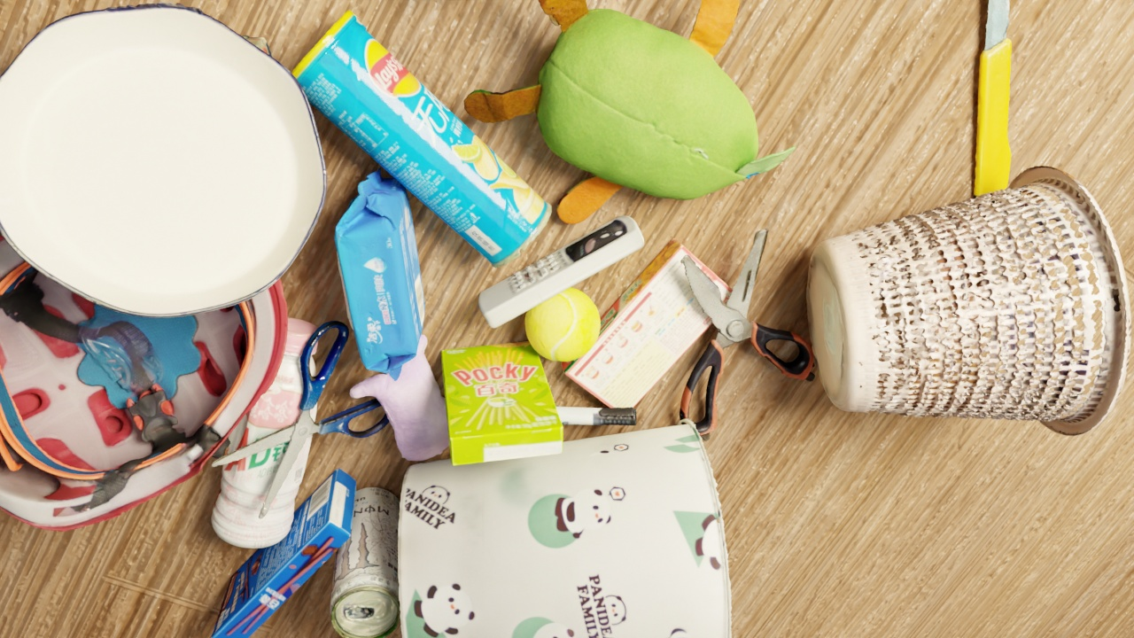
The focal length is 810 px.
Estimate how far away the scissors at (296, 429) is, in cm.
67.3
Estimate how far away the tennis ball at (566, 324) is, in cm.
70.3
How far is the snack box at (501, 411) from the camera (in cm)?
66.7
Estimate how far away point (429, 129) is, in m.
0.591
